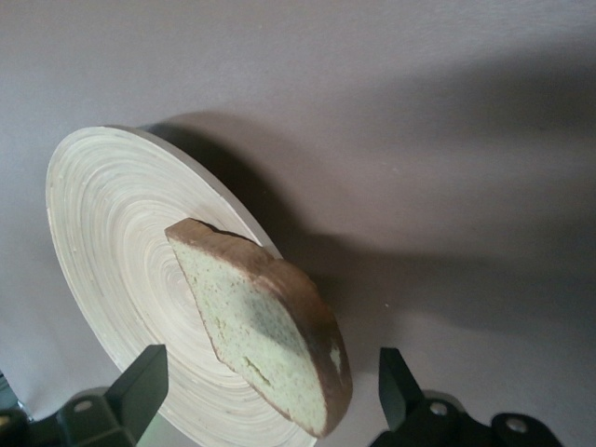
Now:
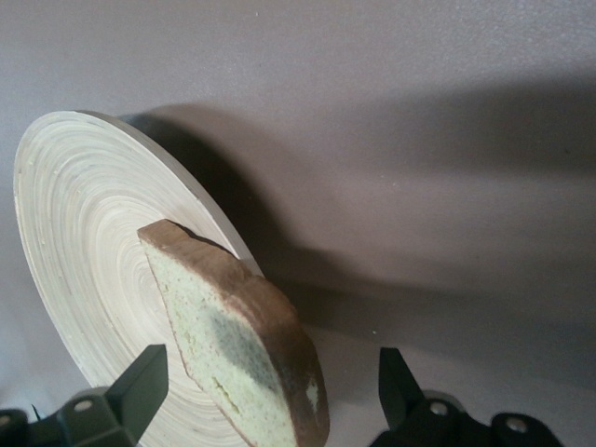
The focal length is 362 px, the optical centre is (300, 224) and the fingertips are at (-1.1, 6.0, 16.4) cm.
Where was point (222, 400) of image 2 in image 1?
[253, 377]
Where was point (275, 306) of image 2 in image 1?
[297, 283]
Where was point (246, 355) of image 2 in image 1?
[275, 328]
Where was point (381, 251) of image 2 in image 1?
[387, 231]
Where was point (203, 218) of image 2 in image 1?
[226, 213]
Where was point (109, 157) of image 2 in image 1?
[134, 166]
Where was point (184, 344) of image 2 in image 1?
[215, 330]
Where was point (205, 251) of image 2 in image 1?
[230, 242]
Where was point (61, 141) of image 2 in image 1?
[89, 154]
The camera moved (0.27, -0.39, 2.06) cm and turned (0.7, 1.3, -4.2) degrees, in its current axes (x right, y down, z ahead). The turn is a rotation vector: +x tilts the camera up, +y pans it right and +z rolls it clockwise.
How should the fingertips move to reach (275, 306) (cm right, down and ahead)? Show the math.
In image 1: (297, 283)
Lens distortion: small
Corrected for the turn = (297, 283) rotated by (-0.7, -1.3, 4.2) degrees = (284, 287)
Disparity in y = 287 - 306 = -19 px
Pixels from centre = 287 - 224 = 63 px
Depth = (focal length × move down - pixels from centre × move ahead) / disparity = (362 × (-0.39) - 63 × 2.06) / (-19) = (-141.18 - 129.78) / (-19) = -270.96 / (-19) = 14.3 cm
Right of the camera = (x - centre x) × depth / focal length = (275 - 300) × 14.3 / 362 = -1.0 cm
Down from the camera = (y - centre y) × depth / focal length = (306 - 224) × 14.3 / 362 = 3.2 cm
Offset = (right, down, depth) - fingertips = (-1.0, 3.2, 14.3) - (-1.1, 6.0, 16.4) = (0.1, -2.8, -2.1) cm
If I closed now, would that point be between the fingertips? no
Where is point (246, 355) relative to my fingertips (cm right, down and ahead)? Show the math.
In image 1: (275, 328)
Lens distortion: small
Corrected for the turn = (275, 328) rotated by (-0.7, -1.3, 4.2) degrees = (259, 331)
Disparity in y = 331 - 355 = -24 px
Pixels from centre = 331 - 224 = 107 px
Depth = (focal length × move down - pixels from centre × move ahead) / disparity = (362 × (-0.39) - 107 × 2.06) / (-24) = (-141.18 - 220.42) / (-24) = -361.6 / (-24) = 15.1 cm
Right of the camera = (x - centre x) × depth / focal length = (246 - 300) × 15.1 / 362 = -2.3 cm
Down from the camera = (y - centre y) × depth / focal length = (355 - 224) × 15.1 / 362 = 5.5 cm
Offset = (right, down, depth) - fingertips = (-2.3, 5.5, 15.1) - (-1.1, 6.0, 16.4) = (-1.2, -0.5, -1.3) cm
If I closed now, would that point be between the fingertips? yes
